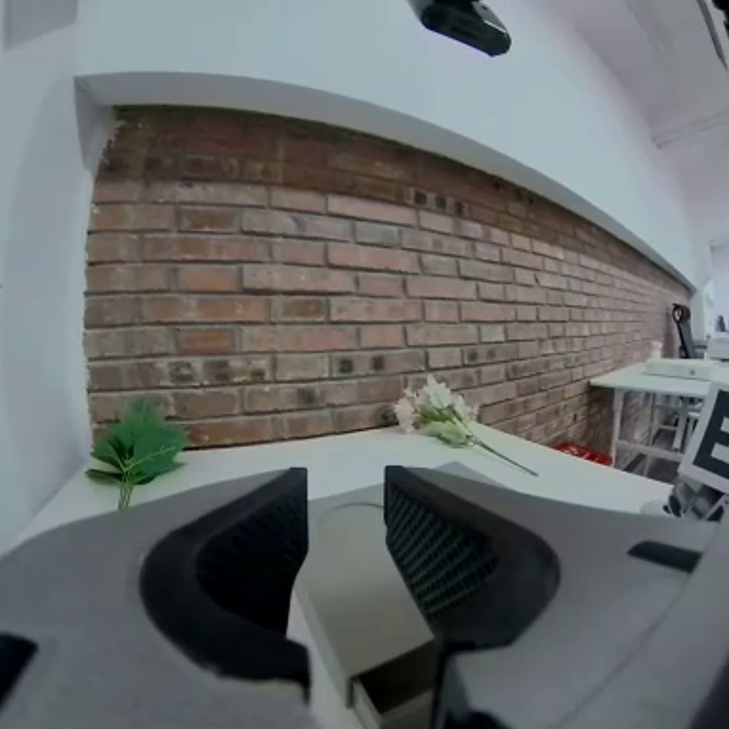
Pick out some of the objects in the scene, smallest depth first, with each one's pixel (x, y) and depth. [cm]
1. green leaf: [119, 445], 33.9 cm
2. green leaf: [159, 466], 36.1 cm
3. green leaf: [144, 418], 38.5 cm
4. white flower: [434, 392], 56.6 cm
5. white flower: [405, 413], 57.2 cm

